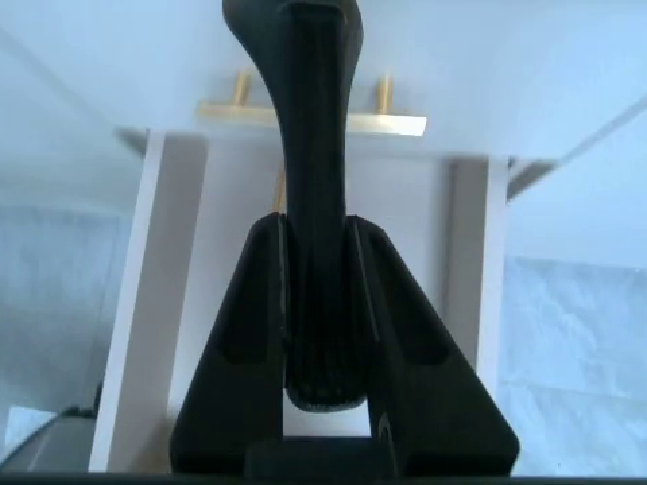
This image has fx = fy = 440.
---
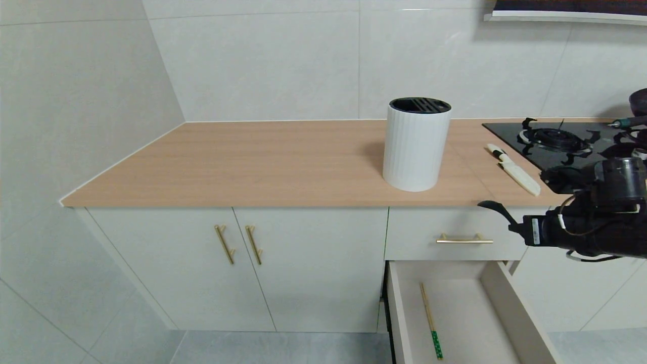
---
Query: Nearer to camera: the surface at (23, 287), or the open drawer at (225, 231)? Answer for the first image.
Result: The open drawer at (225, 231).
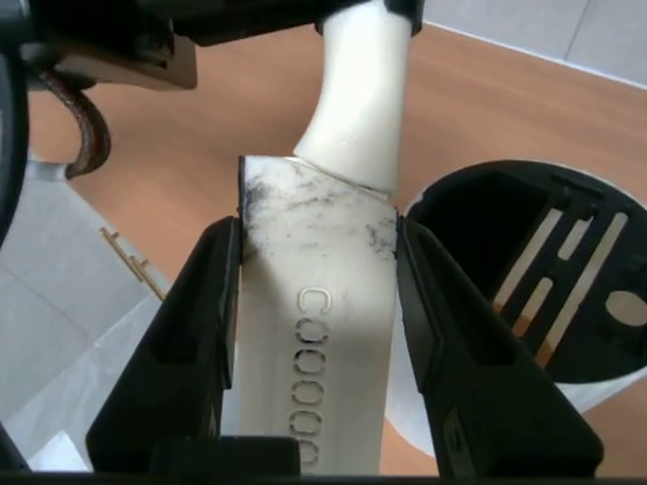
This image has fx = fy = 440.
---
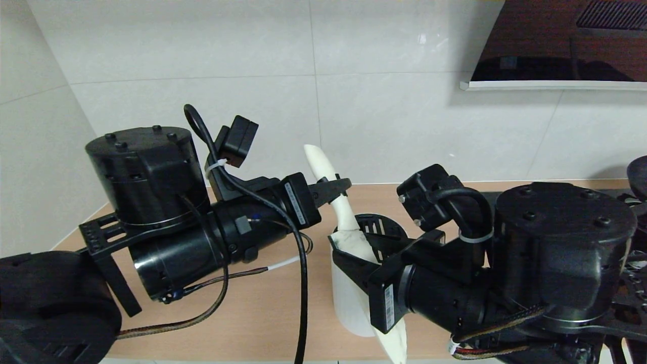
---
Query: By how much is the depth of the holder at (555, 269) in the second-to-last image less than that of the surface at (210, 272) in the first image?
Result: 31.0 centimeters.
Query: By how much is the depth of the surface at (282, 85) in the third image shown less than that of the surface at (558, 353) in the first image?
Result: 17.3 centimeters.
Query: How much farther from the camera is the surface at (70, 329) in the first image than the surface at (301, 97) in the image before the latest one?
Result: 25.6 centimeters.
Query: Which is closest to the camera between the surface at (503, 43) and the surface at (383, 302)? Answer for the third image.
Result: The surface at (383, 302).
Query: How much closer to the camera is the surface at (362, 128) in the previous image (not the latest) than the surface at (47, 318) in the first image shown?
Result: 77.3 centimeters.
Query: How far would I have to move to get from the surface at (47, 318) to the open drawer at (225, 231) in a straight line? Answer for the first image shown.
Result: 64.9 centimeters.
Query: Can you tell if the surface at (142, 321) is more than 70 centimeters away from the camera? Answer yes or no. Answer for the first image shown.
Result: No.
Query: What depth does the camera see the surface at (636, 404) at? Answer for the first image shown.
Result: 83.5 centimeters.
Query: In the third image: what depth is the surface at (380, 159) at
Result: 15.3 centimeters.
